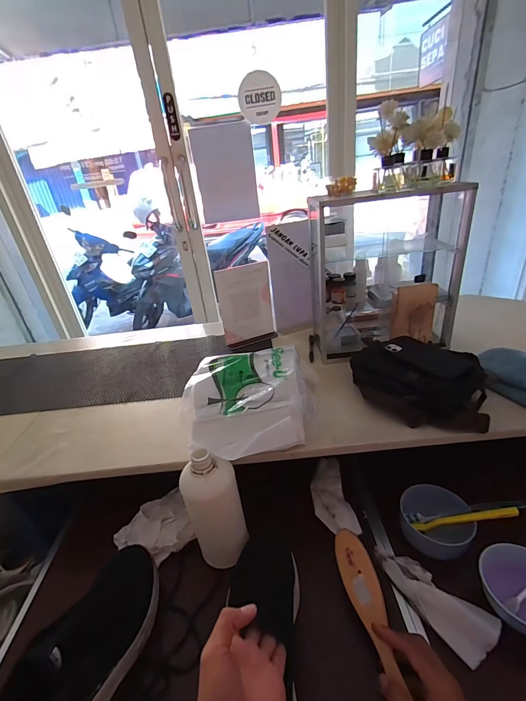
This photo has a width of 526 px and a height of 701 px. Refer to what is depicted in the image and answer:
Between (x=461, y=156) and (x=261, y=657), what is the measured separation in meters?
2.261

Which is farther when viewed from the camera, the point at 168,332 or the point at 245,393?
the point at 168,332

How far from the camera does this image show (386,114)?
0.640 metres

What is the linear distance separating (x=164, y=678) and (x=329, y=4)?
75.31 inches

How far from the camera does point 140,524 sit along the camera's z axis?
617 millimetres

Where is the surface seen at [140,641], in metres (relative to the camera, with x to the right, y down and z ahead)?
(-0.168, 0.400, 0.452)

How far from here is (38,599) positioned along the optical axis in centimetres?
53.9

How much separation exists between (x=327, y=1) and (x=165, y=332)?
53.15 inches

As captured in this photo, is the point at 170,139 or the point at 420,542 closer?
the point at 420,542

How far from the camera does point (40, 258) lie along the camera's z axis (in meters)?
1.674

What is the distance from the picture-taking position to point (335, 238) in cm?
69.5

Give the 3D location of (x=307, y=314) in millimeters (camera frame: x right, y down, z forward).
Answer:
(130, -103, 954)

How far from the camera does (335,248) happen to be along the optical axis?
70.2 cm

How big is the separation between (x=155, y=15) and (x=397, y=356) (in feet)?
5.119

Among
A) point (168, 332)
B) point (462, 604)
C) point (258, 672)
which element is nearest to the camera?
point (258, 672)

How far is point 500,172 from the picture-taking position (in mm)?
1801

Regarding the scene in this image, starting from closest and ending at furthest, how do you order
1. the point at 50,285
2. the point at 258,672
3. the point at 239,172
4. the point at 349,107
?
the point at 258,672, the point at 349,107, the point at 239,172, the point at 50,285

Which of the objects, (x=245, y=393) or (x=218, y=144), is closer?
(x=245, y=393)

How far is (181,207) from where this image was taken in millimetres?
1583

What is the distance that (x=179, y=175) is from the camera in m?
1.504

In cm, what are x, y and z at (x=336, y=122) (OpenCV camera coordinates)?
(32.1, -100.5, 144.9)

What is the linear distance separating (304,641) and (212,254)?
2.284m

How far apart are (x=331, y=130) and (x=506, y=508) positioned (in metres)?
1.560
